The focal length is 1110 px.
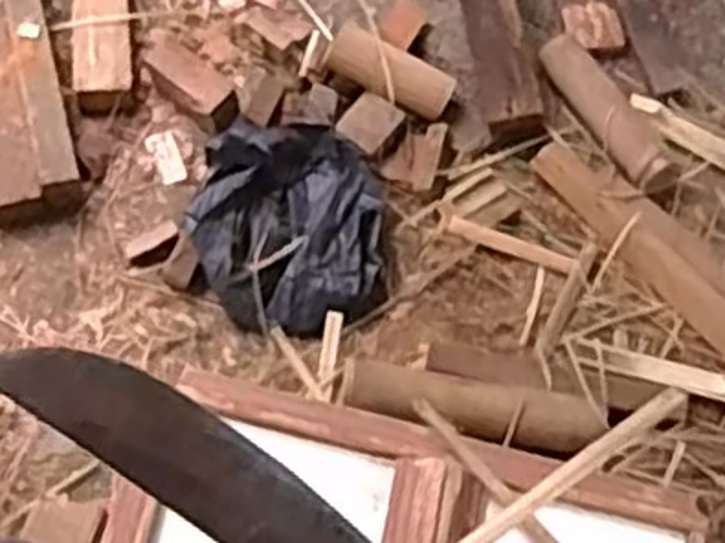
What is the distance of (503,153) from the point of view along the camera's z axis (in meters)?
1.18

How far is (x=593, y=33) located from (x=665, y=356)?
369 millimetres

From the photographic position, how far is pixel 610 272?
3.685ft

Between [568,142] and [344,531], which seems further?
[568,142]

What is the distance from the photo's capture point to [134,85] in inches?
45.59

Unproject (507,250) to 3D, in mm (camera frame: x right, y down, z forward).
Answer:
(146, -23, 1131)

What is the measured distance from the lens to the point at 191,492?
36.0 cm

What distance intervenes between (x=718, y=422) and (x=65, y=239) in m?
0.65

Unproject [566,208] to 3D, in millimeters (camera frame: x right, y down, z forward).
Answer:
(210, -66, 1153)

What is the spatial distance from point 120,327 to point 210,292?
9.5 cm

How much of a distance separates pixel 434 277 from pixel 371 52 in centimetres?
24.5

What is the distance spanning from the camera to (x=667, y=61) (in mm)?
1206

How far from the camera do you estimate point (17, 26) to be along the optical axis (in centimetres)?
112.7

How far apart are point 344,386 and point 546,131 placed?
1.152ft

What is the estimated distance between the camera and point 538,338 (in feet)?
3.58

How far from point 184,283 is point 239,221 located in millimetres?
81

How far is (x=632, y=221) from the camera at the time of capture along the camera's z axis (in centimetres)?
112.2

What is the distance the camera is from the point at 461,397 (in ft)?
3.32

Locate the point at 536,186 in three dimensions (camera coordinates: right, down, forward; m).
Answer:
(0.182, -0.090, 1.168)
